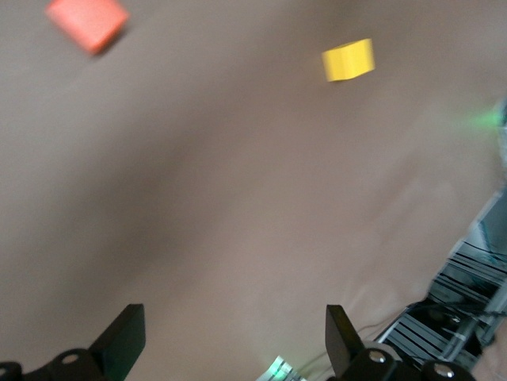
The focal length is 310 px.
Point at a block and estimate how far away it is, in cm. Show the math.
Position in the image: (347, 61)
Edges: (345, 44), (353, 77)
Size in pixels = √((353 - 345)² + (77 - 44)²) = 34 px
Real size ≈ 5.0 cm
Depth = focal length · real size / size in pixels = 310 · 5.0 / 34 = 45.6 cm
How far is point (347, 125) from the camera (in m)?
0.567
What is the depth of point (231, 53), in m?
0.439
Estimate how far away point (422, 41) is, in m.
0.610
